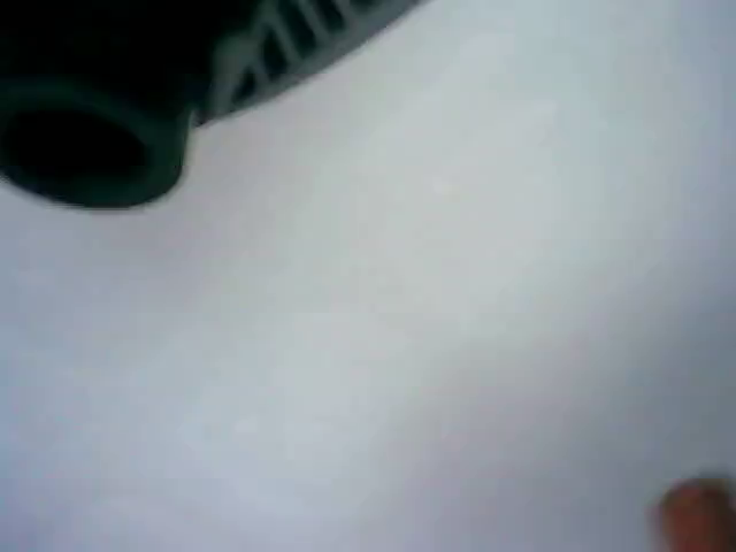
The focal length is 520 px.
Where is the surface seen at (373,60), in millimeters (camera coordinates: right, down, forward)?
(-2, -44, 106)

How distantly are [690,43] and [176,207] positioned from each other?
11.8cm

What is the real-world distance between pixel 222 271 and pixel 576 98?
0.302 feet

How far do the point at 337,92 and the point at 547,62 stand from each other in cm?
4.4

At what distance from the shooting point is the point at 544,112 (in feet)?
0.374

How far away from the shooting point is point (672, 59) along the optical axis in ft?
0.362

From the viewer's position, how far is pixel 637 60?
0.361ft

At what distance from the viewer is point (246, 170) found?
4.59 inches

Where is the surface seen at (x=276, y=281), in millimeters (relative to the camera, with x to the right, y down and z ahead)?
(-27, 1, 133)

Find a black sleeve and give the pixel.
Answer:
(85,143)

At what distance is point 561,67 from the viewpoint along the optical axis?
4.30 inches

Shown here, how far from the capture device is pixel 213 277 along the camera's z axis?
131 millimetres

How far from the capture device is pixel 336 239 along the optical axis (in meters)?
0.127

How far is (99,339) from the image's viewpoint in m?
0.139
